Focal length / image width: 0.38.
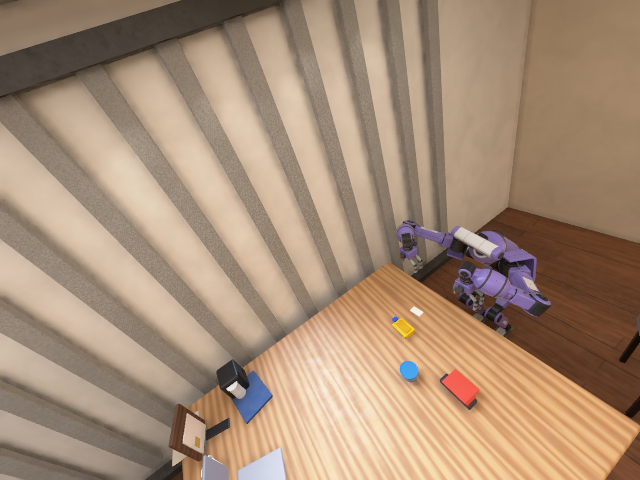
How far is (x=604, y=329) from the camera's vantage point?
2.054 m

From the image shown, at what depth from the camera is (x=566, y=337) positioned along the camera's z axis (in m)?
2.093

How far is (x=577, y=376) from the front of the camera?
1886 mm

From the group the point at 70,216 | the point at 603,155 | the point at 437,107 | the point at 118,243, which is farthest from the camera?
the point at 603,155

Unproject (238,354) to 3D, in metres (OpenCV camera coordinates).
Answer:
(-0.632, 0.888, 2.046)

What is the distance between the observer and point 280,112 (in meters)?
1.581

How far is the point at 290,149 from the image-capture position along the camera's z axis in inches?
63.66

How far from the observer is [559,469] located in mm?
1090

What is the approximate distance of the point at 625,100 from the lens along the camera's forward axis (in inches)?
82.38

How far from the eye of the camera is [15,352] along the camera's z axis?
1.391 m

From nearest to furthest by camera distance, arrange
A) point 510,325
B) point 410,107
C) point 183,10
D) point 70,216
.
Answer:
1. point 183,10
2. point 70,216
3. point 410,107
4. point 510,325

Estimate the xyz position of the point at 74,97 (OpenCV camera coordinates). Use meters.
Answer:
(-1.059, -0.614, 1.138)

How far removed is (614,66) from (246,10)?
2765mm

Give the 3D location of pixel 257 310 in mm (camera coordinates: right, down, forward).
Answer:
(-467, 527, 1971)

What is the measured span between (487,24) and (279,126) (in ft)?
6.467

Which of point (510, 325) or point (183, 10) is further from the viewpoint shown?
point (510, 325)

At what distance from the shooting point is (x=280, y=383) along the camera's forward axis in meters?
1.759

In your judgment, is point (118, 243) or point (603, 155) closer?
point (118, 243)

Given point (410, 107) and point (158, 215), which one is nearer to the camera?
point (158, 215)

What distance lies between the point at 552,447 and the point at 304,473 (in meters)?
1.143

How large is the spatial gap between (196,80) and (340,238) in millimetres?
1429

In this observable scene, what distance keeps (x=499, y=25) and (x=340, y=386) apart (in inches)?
119.23

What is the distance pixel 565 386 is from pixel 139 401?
249.1cm
